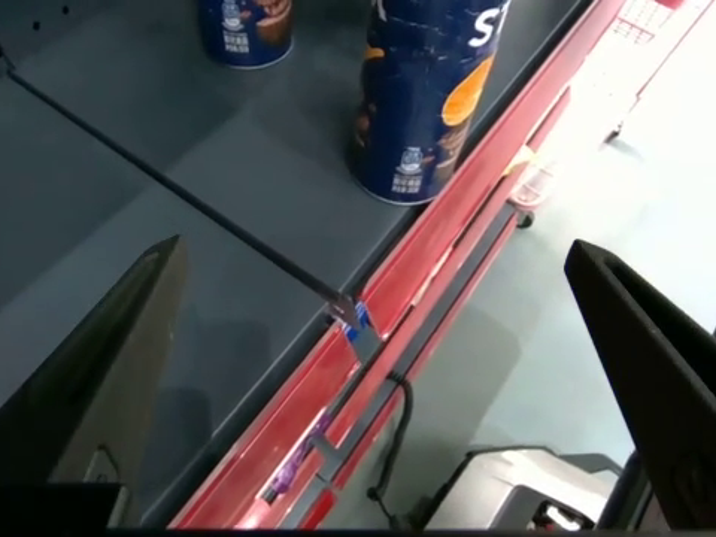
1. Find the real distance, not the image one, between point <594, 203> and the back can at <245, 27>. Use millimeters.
1483 mm
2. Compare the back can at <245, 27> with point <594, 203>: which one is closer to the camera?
the back can at <245, 27>
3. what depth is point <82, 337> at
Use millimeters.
85 mm
